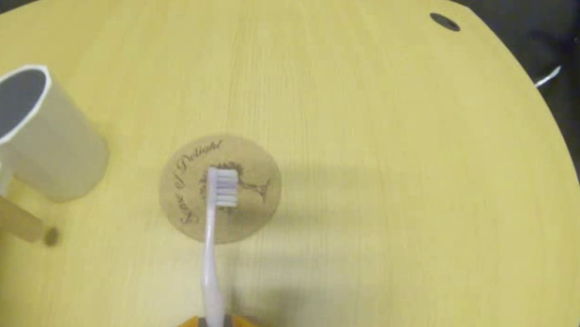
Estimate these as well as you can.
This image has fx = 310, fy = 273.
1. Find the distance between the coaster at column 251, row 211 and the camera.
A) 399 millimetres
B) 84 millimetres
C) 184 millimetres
C) 184 millimetres
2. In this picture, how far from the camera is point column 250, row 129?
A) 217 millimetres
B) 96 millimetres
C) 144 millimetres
A) 217 millimetres
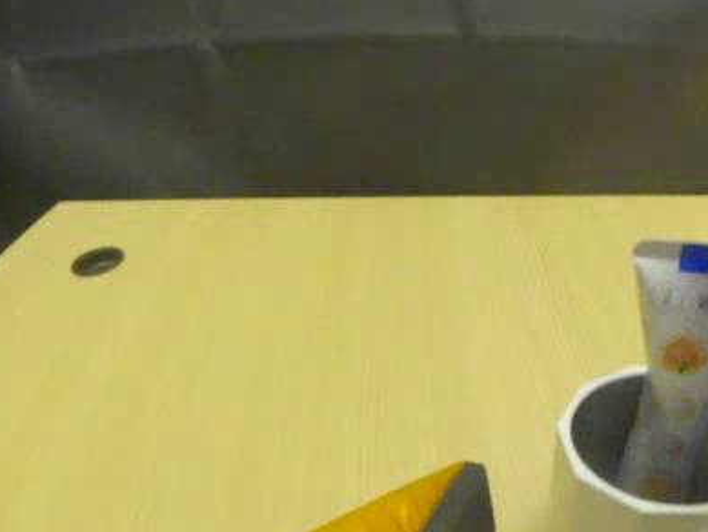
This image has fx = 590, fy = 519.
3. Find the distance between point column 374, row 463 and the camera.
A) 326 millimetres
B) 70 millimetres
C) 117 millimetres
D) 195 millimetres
A) 326 millimetres
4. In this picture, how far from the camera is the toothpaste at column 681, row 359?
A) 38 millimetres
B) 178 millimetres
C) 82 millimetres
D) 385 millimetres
B) 178 millimetres
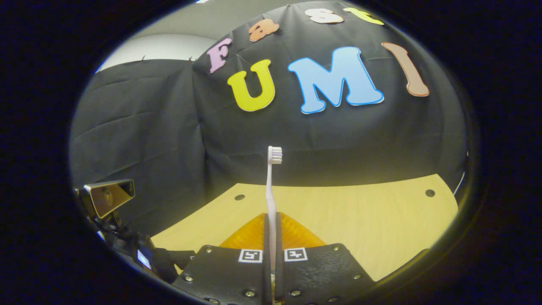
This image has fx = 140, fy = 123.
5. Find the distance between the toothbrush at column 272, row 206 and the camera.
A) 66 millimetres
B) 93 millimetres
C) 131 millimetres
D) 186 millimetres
C) 131 millimetres
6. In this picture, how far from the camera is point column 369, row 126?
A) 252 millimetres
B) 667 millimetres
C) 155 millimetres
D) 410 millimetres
D) 410 millimetres
